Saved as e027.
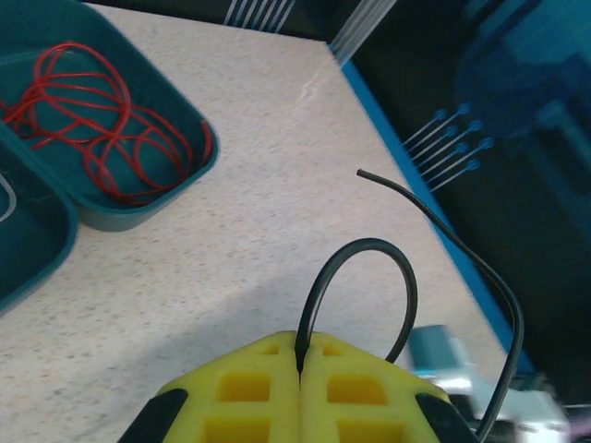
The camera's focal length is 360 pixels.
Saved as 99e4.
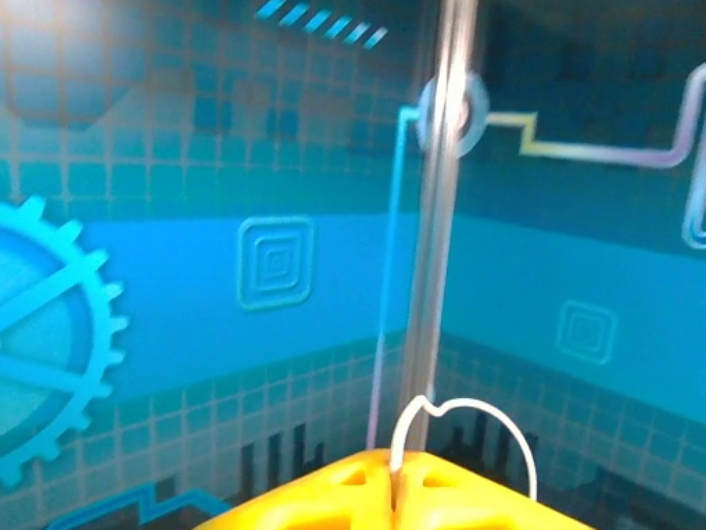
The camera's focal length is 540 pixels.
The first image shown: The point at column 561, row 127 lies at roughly 52.8 centimetres from the camera.
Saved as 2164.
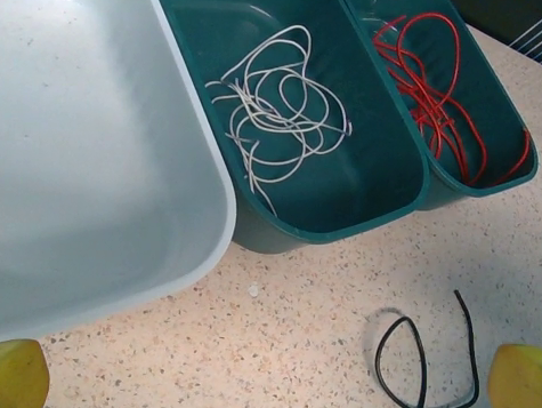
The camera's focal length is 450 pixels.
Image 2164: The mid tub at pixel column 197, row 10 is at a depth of 36.5 centimetres.
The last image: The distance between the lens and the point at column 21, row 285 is 22.6 centimetres.
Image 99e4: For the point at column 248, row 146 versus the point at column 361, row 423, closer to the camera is the point at column 248, row 146.
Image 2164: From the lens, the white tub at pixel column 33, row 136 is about 26.0 centimetres away.
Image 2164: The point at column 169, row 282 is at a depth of 20.1 centimetres.
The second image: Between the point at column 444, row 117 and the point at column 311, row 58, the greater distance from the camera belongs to the point at column 444, row 117.
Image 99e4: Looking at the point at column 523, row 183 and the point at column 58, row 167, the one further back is the point at column 523, row 183.
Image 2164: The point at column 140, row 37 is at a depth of 27.8 centimetres.
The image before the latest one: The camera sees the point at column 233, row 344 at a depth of 65.6 centimetres.
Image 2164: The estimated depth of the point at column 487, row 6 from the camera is 60.0 centimetres.
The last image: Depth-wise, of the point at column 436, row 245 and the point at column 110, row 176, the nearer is the point at column 110, row 176.
